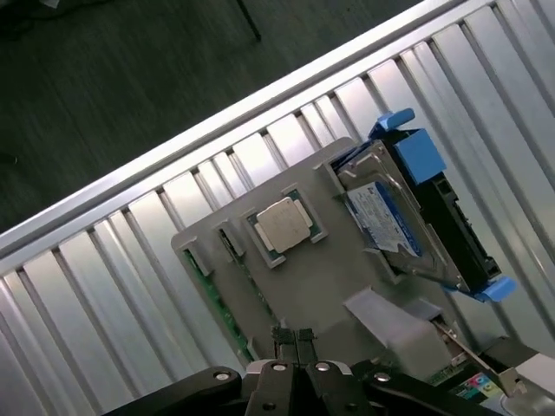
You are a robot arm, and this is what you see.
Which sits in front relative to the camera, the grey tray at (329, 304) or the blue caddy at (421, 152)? the blue caddy
